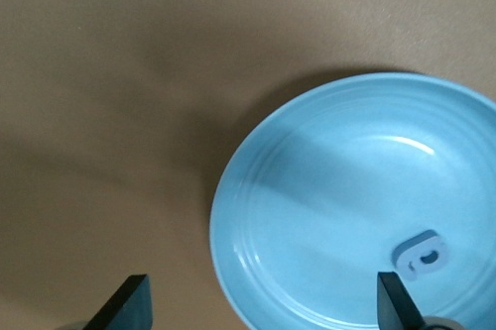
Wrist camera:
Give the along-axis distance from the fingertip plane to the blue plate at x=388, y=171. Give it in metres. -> 0.066 m
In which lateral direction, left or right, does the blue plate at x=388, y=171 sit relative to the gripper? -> right
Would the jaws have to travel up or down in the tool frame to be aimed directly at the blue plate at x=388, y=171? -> up
